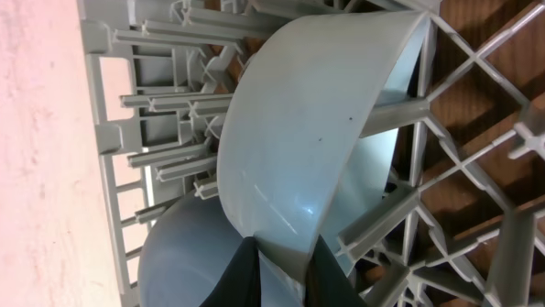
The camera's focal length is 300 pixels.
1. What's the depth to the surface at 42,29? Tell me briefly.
The surface at 42,29 appears at a camera distance of 0.370 meters.
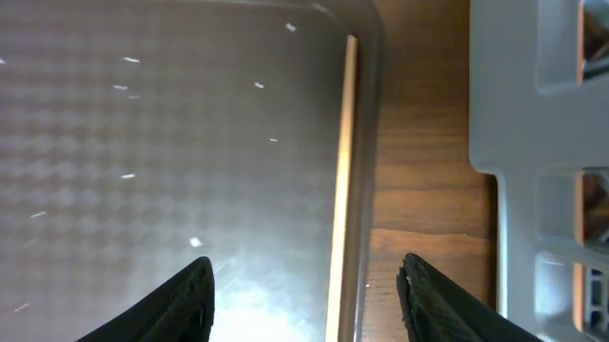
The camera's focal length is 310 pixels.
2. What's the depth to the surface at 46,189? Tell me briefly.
The surface at 46,189 appears at a camera distance of 0.209 meters.
